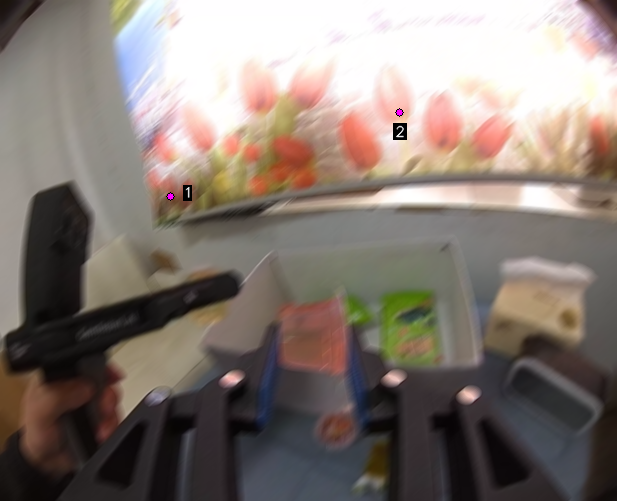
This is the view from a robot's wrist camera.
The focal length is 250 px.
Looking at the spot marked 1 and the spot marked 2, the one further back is the spot marked 1.
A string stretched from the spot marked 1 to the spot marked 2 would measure 67.2 cm.
